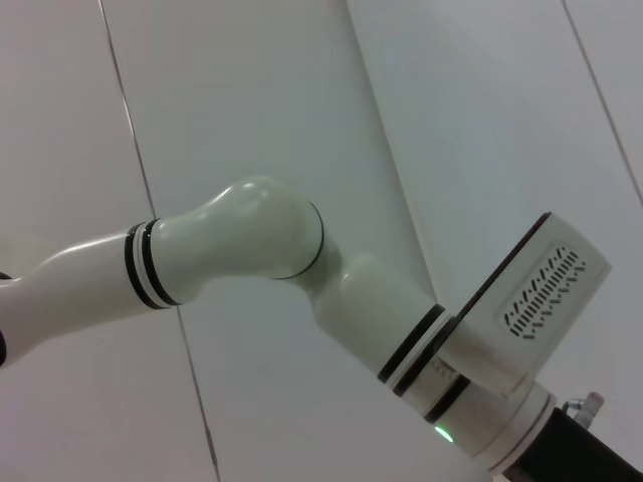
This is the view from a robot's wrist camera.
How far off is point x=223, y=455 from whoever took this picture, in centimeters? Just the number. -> 80.2
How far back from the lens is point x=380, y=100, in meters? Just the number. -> 0.996
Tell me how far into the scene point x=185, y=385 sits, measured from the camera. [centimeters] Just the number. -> 80.5
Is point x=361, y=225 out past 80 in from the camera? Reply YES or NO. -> NO
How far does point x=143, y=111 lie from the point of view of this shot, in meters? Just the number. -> 0.867
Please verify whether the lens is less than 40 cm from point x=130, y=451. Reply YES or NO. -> NO
